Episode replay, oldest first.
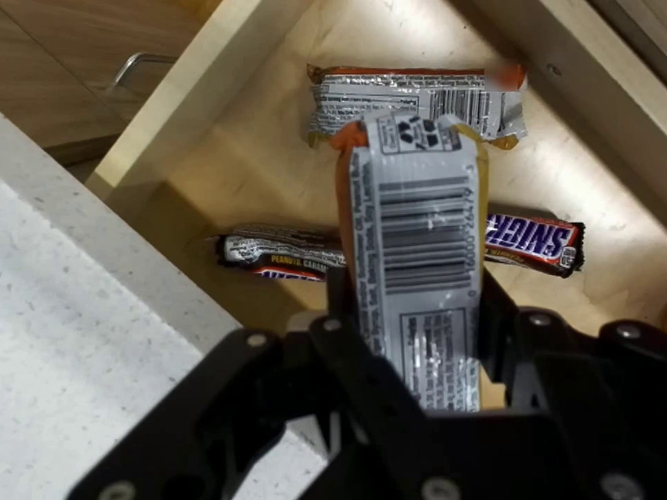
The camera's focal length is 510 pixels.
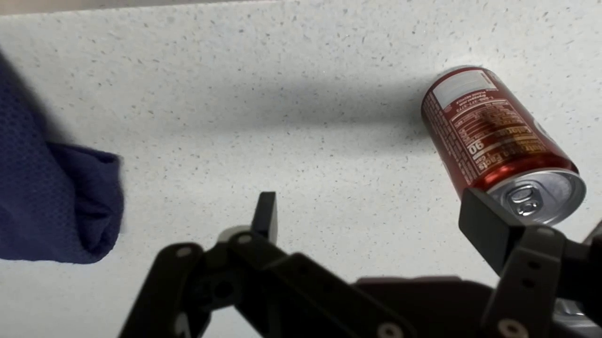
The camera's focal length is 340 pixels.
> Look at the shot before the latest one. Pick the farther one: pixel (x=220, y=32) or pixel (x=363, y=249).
pixel (x=220, y=32)
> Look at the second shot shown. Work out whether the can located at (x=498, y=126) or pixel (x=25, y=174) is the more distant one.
pixel (x=25, y=174)
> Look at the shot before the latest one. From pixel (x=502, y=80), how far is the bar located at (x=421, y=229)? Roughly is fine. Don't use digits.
one hundred eighty-three millimetres
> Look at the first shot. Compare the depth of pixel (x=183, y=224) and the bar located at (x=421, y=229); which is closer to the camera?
the bar located at (x=421, y=229)
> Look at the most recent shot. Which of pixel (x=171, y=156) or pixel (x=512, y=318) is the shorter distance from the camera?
pixel (x=512, y=318)
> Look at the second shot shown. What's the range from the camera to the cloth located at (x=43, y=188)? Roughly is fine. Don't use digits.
two hundred forty-eight millimetres
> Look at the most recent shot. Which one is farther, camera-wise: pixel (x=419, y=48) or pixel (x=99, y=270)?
pixel (x=99, y=270)
